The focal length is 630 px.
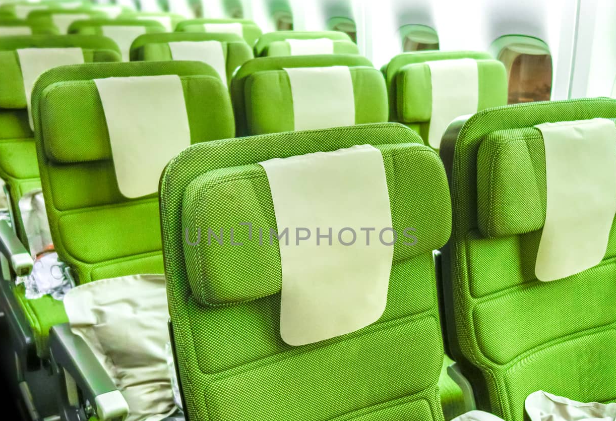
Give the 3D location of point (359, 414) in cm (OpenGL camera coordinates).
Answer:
(11, -42, -129)

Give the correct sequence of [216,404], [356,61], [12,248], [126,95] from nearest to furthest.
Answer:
[216,404] < [126,95] < [12,248] < [356,61]

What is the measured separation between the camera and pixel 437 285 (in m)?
1.47

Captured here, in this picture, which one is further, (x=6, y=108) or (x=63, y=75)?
(x=6, y=108)

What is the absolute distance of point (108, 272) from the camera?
1973 mm

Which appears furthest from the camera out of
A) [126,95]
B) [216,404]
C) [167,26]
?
[167,26]

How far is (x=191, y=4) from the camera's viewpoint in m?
8.04

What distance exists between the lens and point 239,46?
3368 millimetres

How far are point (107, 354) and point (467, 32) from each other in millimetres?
2864

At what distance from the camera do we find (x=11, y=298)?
7.64ft

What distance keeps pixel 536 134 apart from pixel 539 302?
16.2 inches

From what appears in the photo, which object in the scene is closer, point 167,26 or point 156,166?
point 156,166

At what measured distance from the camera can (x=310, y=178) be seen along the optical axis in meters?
1.11

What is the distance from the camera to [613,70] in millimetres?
2912

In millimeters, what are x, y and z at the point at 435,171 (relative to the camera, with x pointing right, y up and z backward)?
(250, 77, -1250)

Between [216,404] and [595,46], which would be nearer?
[216,404]

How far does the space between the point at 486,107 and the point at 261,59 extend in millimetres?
1115

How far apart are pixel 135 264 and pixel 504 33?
2.46m

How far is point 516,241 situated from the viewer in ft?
4.74

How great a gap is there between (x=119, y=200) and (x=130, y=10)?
16.3 feet

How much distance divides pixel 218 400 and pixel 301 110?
1.30m

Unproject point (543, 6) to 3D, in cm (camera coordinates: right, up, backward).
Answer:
(116, 100, -316)

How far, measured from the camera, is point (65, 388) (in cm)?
171
